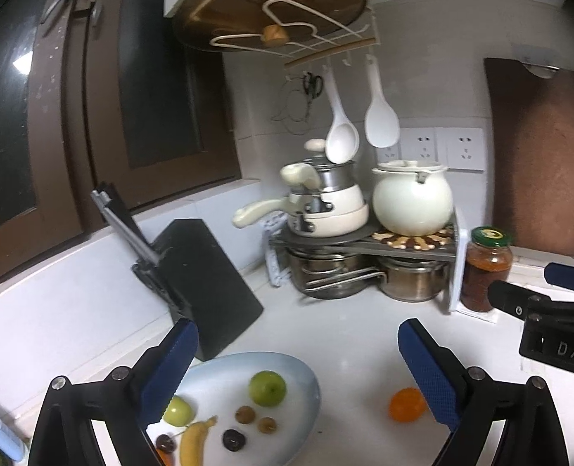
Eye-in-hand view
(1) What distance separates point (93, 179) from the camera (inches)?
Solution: 14.3 inches
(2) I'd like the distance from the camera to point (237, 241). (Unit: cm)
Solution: 56.5 centimetres
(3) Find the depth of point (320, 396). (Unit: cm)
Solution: 26.4 centimetres
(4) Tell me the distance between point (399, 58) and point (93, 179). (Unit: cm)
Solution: 66.5 centimetres
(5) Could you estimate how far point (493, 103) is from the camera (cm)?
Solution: 31.6 centimetres
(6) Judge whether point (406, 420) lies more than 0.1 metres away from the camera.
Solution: Yep
